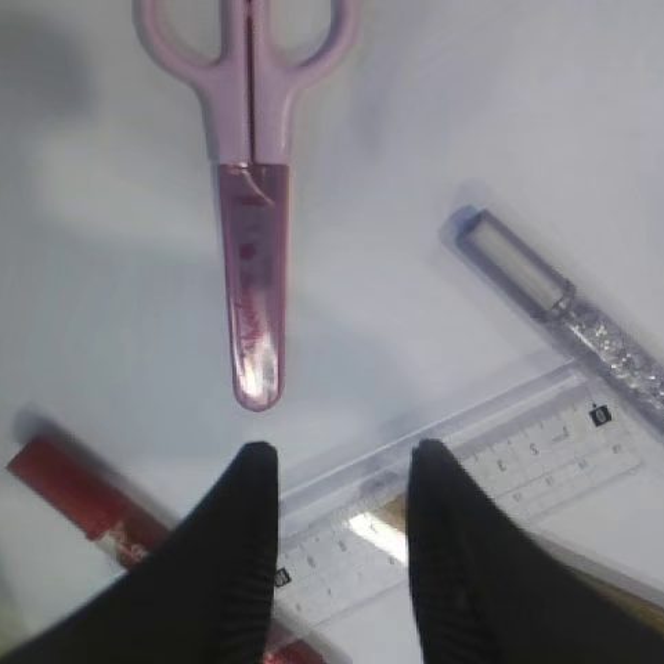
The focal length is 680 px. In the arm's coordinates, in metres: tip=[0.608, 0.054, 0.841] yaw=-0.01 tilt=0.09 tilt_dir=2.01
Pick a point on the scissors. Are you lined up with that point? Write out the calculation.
Scissors: pixel (249, 90)
Going straight down, the gripper lands at: (351, 344)
Error right in the image ~ -0.028 m
Error up in the image ~ 0.068 m
Image right, in the arm's axes = (cos(yaw), sin(yaw)) = (cos(-0.01), sin(-0.01)) = (1.000, -0.010)
Image up, in the arm's axes = (-sin(yaw), cos(yaw)) = (0.010, 1.000)
Move = error right * image right + error up * image up = -0.028 * (1.000, -0.010) + 0.068 * (0.010, 1.000) = (-0.027, 0.068) m
Target = tip + move = (0.608, 0.054) + (-0.027, 0.068) = (0.581, 0.122) m
Distance to move = sqrt((-0.027)**2 + 0.068**2) = 0.073 m
Lined up (within 0.02 m)? 0.073 >= 0.02, so no
